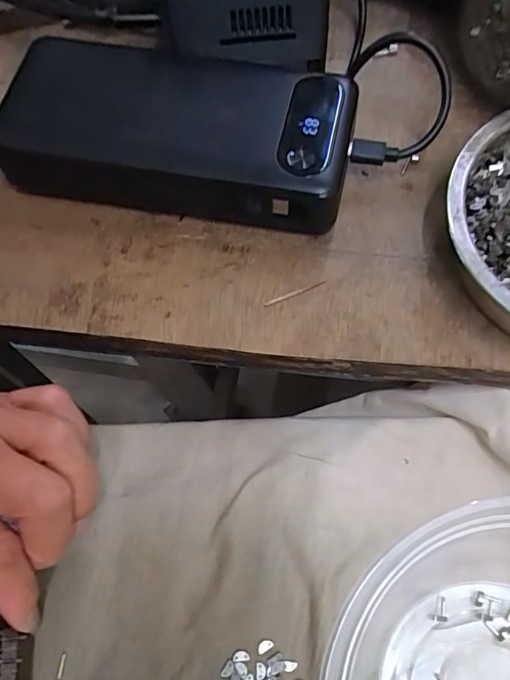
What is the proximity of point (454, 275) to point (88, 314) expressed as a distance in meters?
0.161

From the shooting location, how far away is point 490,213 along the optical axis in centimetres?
21.0

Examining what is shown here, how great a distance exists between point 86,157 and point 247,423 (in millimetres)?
135

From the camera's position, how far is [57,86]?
252 millimetres

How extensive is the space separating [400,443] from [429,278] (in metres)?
0.075

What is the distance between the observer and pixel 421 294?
0.728 feet

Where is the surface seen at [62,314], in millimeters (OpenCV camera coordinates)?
(-83, -7, 232)

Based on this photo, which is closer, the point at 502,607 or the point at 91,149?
the point at 502,607

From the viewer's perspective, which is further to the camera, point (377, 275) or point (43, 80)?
point (43, 80)

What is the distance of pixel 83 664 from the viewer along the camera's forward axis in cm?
17.9

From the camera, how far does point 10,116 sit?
0.251 meters

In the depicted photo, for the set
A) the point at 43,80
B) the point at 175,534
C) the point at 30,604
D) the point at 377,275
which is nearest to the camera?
the point at 30,604

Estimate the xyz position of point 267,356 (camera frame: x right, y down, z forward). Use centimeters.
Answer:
(0.6, 1.0, 21.6)

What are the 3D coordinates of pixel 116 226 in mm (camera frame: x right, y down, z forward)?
(-63, -48, 253)

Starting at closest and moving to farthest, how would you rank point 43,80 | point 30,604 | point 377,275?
point 30,604 → point 377,275 → point 43,80

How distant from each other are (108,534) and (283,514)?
0.249ft

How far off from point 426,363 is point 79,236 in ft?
0.554

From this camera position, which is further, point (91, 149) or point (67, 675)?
point (91, 149)

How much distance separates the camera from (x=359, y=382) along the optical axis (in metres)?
0.273

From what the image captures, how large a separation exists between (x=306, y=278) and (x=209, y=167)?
2.38 inches

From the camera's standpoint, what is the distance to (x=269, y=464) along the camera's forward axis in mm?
216

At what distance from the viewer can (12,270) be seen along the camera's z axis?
0.245 meters

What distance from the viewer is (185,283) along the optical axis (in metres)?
0.233
